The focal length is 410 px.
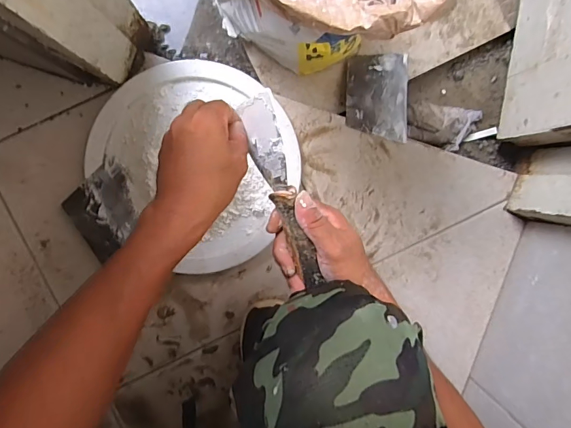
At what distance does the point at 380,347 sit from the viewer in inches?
9.64

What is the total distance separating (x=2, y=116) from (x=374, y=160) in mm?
554

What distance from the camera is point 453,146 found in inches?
26.67

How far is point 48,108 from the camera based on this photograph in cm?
59.7

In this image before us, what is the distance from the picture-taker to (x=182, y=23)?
0.656 metres

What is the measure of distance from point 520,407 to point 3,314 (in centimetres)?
73.9

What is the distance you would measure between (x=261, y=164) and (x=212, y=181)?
0.303 ft

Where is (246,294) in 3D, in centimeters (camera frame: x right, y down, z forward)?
(-5.9, 12.1, 63.8)

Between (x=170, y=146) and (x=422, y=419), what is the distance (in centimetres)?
27.0

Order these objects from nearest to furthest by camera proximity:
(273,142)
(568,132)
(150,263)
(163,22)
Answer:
(150,263)
(273,142)
(568,132)
(163,22)

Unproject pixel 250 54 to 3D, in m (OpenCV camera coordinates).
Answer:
(-0.055, -0.254, 0.642)

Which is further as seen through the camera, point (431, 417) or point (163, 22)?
point (163, 22)

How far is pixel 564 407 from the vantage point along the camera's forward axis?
49.8 centimetres

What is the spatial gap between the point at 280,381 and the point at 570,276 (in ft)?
1.546

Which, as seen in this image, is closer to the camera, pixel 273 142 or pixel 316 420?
pixel 316 420

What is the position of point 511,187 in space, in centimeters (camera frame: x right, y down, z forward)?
(35.4, -4.2, 65.0)

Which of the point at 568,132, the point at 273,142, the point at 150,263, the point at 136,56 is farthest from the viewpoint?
the point at 136,56

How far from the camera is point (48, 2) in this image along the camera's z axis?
35.7cm

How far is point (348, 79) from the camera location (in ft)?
2.084

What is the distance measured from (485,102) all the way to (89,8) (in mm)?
619

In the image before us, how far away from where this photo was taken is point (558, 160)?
1.928 ft

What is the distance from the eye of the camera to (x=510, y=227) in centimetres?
65.8

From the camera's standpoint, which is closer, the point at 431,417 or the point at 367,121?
the point at 431,417
